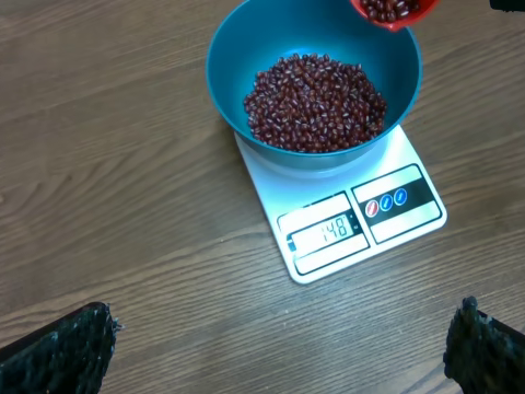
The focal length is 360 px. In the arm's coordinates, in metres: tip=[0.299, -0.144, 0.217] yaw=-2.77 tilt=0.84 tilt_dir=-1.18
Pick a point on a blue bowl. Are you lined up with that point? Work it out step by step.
Blue bowl: at (222, 66)
Going straight down, the gripper lands at: (290, 336)
Gap right in the image ~ -0.057 m
Gap up in the image ~ 0.209 m
Image right, in the arm's axes = (cos(yaw), sin(yaw)) = (cos(-2.77), sin(-2.77)) = (-0.932, -0.363)
Image up, in the arm's axes = (-sin(yaw), cos(yaw)) = (0.363, -0.932)
Move = gap right * image right + gap up * image up = -0.057 * (-0.932, -0.363) + 0.209 * (0.363, -0.932) = (0.129, -0.174) m
New position = tip + move = (0.299, -0.144) + (0.129, -0.174) = (0.428, -0.318) m
Distance to move = sqrt(0.129**2 + (-0.174)**2) = 0.217 m
Lined up (within 0.02 m)? 0.217 >= 0.02, so no
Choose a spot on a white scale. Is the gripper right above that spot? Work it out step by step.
White scale: at (374, 223)
Going straight down, the gripper lands at: (290, 336)
Gap right in the image ~ 0.075 m
Gap up in the image ~ 0.094 m
Image right, in the arm's axes = (cos(yaw), sin(yaw)) = (cos(-2.77), sin(-2.77)) = (-0.932, -0.363)
Image up, in the arm's axes = (-sin(yaw), cos(yaw)) = (0.363, -0.932)
Move = gap right * image right + gap up * image up = 0.075 * (-0.932, -0.363) + 0.094 * (0.363, -0.932) = (-0.036, -0.115) m
New position = tip + move = (0.299, -0.144) + (-0.036, -0.115) = (0.263, -0.259) m
Distance to move = sqrt((-0.036)**2 + (-0.115)**2) = 0.121 m
Lined up (within 0.02 m)? 0.121 >= 0.02, so no
